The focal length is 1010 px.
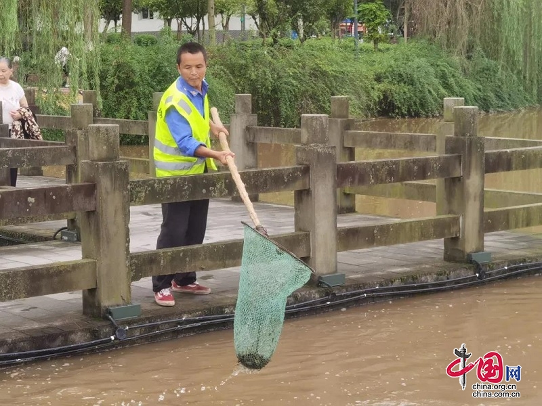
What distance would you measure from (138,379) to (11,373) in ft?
2.59

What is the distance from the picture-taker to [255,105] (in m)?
30.6

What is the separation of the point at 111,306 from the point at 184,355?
23.6 inches

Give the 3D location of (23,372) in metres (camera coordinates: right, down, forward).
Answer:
(-1.50, 1.03, 6.10)

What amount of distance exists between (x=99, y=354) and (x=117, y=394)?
2.64 feet

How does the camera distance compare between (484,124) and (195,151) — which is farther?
(484,124)

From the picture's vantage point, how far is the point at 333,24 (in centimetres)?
5506

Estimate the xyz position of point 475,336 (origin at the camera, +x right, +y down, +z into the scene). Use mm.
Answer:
(1421, 928, 6973)

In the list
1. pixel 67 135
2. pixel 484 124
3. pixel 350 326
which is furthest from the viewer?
pixel 484 124

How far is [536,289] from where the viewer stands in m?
8.41

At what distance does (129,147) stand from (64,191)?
20317 mm

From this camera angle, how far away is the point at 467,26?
36.2 metres

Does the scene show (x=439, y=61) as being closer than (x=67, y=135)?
No

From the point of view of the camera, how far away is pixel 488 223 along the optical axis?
8.71 metres

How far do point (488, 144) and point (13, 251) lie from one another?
4.80 m

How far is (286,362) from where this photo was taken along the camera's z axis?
20.8 ft

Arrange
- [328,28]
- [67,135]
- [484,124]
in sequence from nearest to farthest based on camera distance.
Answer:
[67,135] < [484,124] < [328,28]

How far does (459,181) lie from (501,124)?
80.0ft

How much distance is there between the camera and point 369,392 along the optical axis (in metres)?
5.75

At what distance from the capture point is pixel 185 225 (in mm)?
7215

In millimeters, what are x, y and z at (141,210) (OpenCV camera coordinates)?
(-1529, 84, 11852)

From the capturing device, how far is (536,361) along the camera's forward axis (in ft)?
20.8

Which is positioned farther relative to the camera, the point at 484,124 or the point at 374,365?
the point at 484,124
